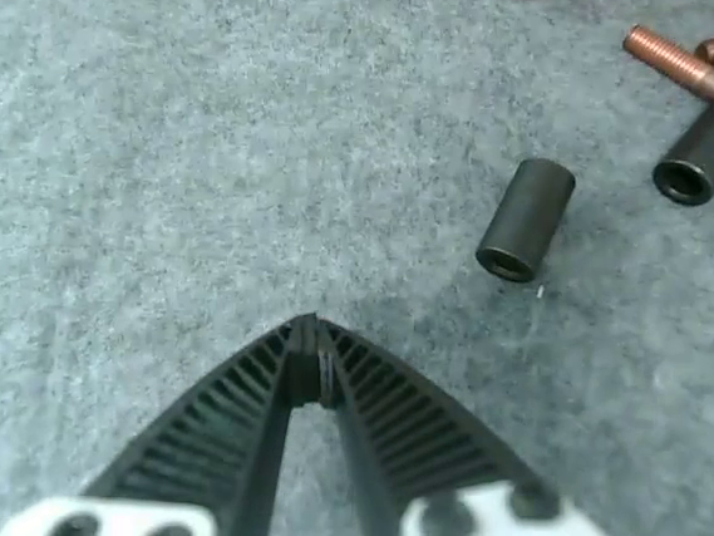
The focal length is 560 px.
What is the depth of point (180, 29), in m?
0.214
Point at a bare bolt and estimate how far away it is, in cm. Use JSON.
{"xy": [680, 59], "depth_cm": 19.0}
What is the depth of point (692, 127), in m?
0.176
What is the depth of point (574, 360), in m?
0.160
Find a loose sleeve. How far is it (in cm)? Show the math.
Position in the image: (527, 220)
Edge pixels: (498, 276), (555, 163)
Size in pixels = sqrt((555 - 498)^2 + (276 - 163)^2) = 127 px
Physical size: about 3.7 cm
Distance from the camera = focal length * physical size / size in pixels = 560 * 3.7 / 127 = 16.3 cm
